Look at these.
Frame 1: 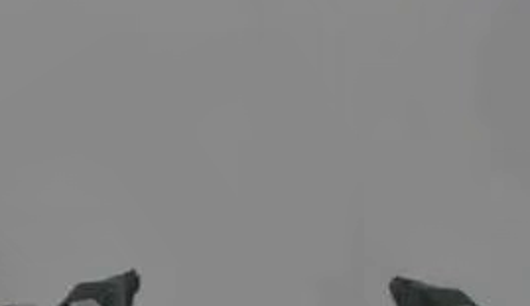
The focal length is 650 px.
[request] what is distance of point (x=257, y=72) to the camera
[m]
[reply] 0.710
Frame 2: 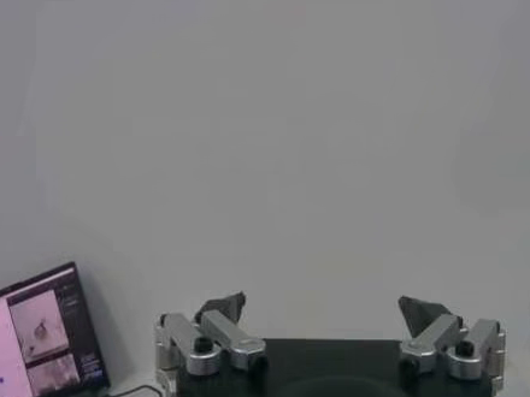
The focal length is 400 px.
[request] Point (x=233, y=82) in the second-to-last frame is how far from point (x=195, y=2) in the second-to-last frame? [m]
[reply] 0.097
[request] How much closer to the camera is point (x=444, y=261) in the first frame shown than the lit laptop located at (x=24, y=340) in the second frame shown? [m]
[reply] 0.169
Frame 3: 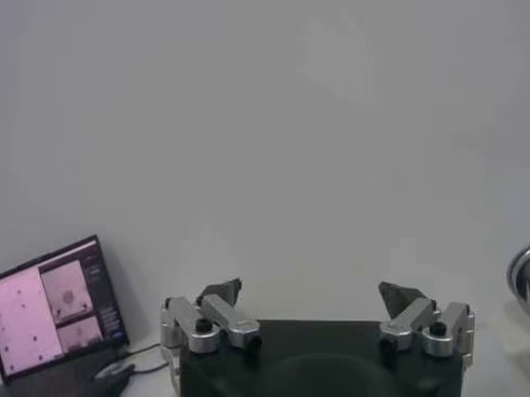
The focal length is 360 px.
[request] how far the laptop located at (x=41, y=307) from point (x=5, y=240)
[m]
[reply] 0.212
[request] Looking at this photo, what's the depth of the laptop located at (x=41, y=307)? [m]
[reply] 0.882
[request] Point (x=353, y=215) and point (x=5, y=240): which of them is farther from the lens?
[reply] point (x=5, y=240)
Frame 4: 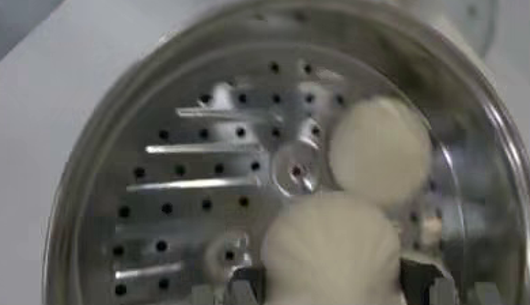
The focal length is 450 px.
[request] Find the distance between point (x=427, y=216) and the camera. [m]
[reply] 0.327
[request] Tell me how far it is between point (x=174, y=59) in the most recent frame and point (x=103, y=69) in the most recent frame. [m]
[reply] 0.218
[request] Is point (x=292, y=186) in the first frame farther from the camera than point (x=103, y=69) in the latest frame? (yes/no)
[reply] Yes
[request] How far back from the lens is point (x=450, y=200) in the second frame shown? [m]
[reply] 0.646
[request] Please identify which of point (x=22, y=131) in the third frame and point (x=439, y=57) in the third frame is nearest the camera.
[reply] point (x=439, y=57) in the third frame
